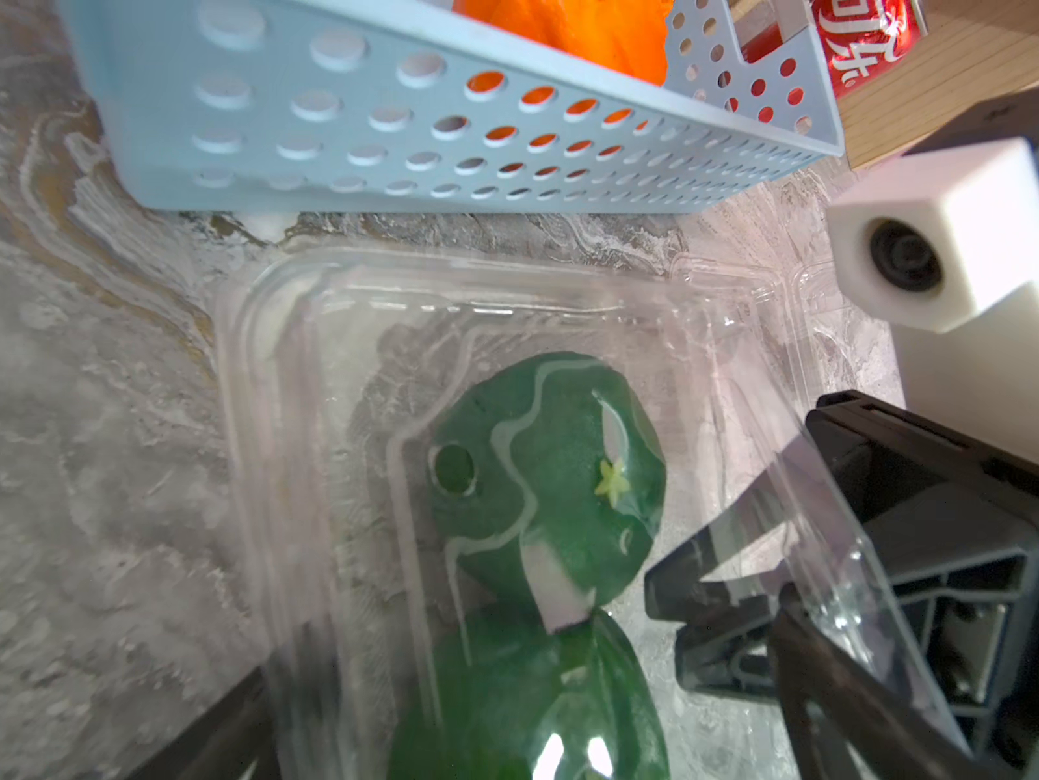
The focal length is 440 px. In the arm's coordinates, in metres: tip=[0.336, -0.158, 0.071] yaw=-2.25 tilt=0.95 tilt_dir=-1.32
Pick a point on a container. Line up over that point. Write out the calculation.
Container: at (363, 343)
Spot straight below the gripper: (437, 590)
Gap right in the image ≈ -0.030 m
Gap up in the image ≈ 0.071 m
Image right, in the arm's axes = (cos(yaw), sin(yaw)) = (cos(-2.25), sin(-2.25)) = (-0.628, -0.778)
Image up, in the arm's axes = (-sin(yaw), cos(yaw)) = (0.778, -0.628)
Move = gap right × image right + gap up × image up = -0.030 × (-0.628, -0.778) + 0.071 × (0.778, -0.628) = (0.074, -0.021) m
Goal = tip + move = (0.336, -0.158) + (0.074, -0.021) = (0.410, -0.179) m
Length of the move = √(0.074² + (-0.021)²) = 0.077 m
Lined up before the move (within 0.02 m)? 0.077 ≥ 0.02, so no
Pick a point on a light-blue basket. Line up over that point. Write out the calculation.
Light-blue basket: at (268, 104)
Spot straight below the gripper: (437, 590)
Gap right in the image ≈ -0.065 m
Gap up in the image ≈ 0.094 m
Image right, in the arm's axes = (cos(yaw), sin(yaw)) = (cos(-2.25), sin(-2.25)) = (-0.628, -0.778)
Image up, in the arm's axes = (-sin(yaw), cos(yaw)) = (0.778, -0.628)
Move = gap right × image right + gap up × image up = -0.065 × (-0.628, -0.778) + 0.094 × (0.778, -0.628) = (0.114, -0.008) m
Goal = tip + move = (0.336, -0.158) + (0.114, -0.008) = (0.450, -0.166) m
Length of the move = √(0.114² + (-0.008)²) = 0.114 m
Lined up before the move (within 0.02 m)? 0.114 ≥ 0.02, so no
